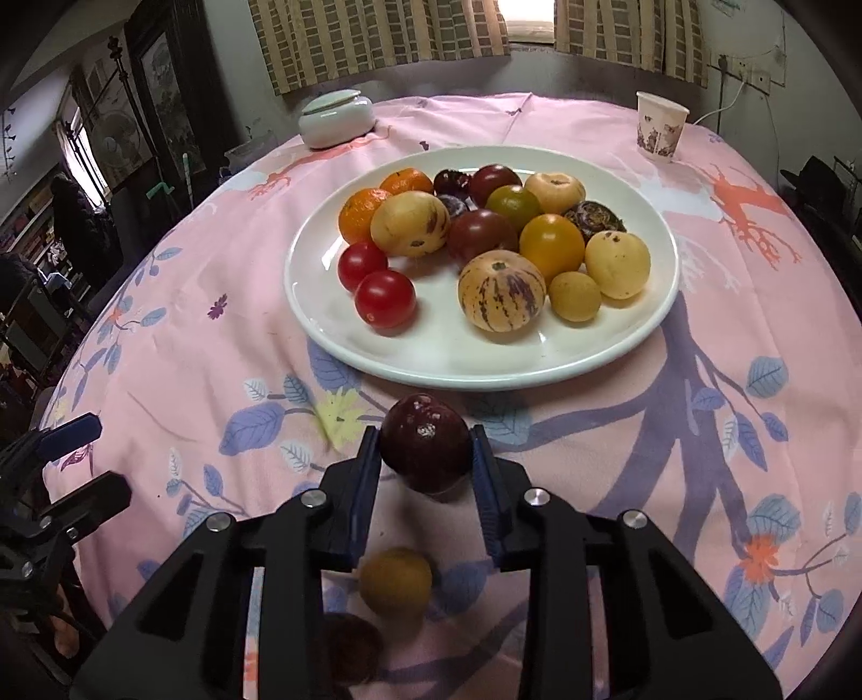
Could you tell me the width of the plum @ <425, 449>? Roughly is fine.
about 4 centimetres
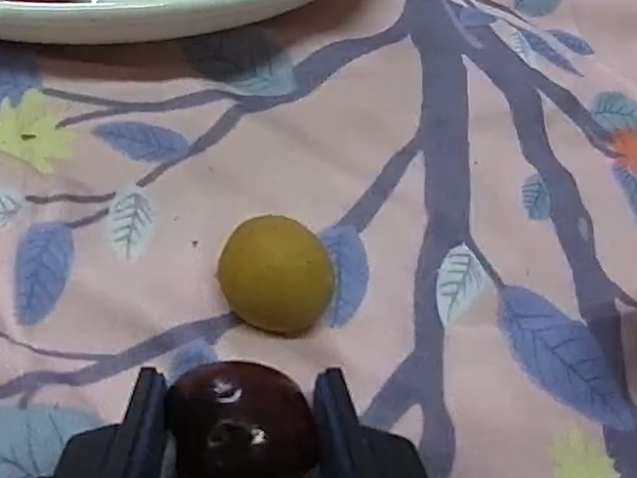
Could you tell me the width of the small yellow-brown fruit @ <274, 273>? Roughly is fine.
about 3 centimetres
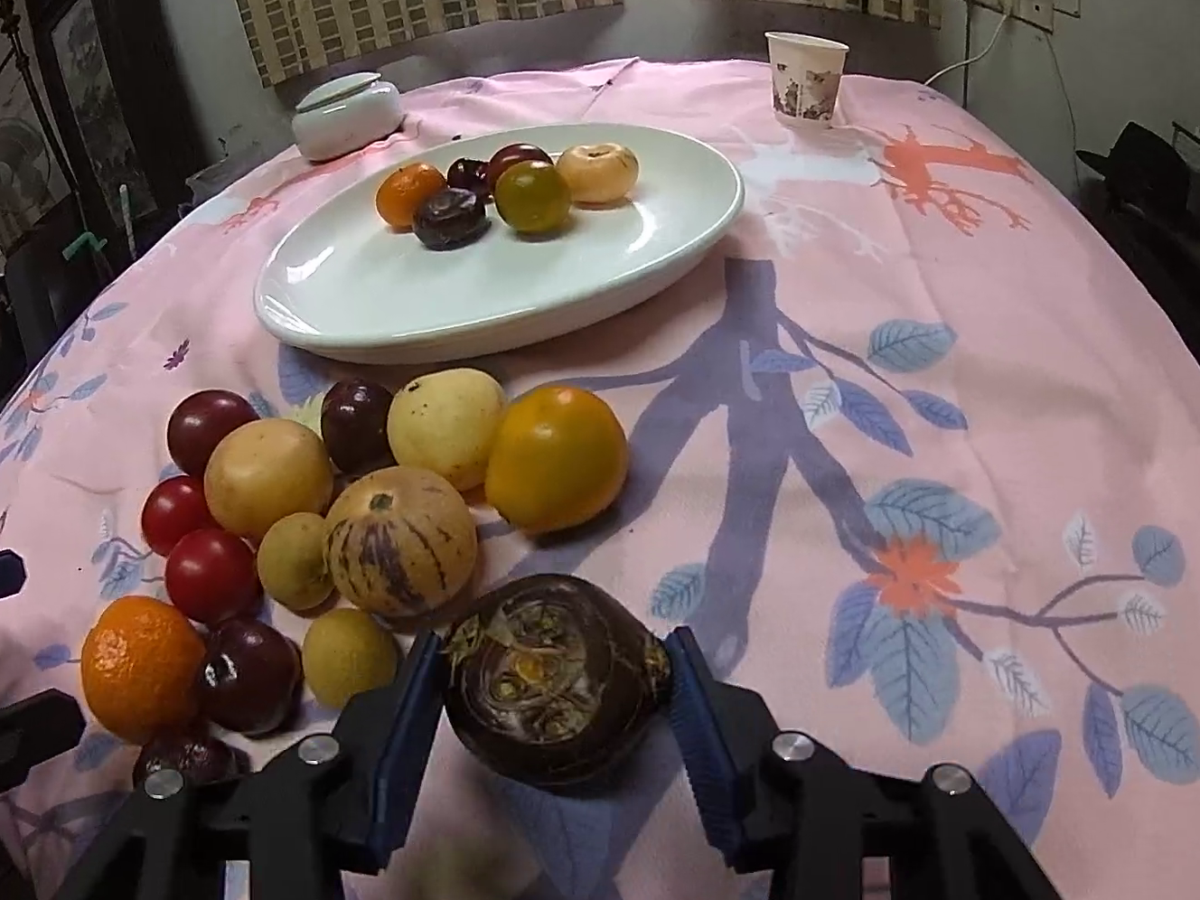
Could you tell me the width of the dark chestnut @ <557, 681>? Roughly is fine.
about 4 centimetres
